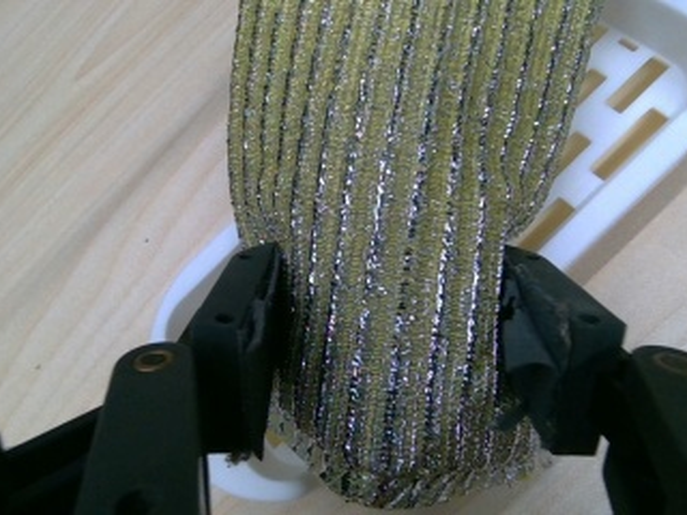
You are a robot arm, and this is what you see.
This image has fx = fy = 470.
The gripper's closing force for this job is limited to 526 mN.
dist the rack at x=662, y=97 to the cloth at x=404, y=215 in inches? Tell me briefly.

They're about 3 in apart.

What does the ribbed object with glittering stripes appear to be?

It appears to be a yellow-and-silver scrubbing sponge.

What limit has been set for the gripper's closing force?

526 mN

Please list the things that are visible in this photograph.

The photograph shows a ribbed yellow-and-silver scrubber, two black gripper jaws, a white slotted plastic object and a light wooden surface.

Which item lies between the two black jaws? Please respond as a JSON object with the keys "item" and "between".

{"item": "ribbed scrubber", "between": "two black gripper jaws"}

Along the viewing direction, how far away is the rack at x=662, y=97 in inches? Tell me briefly.

Maybe 4 in.

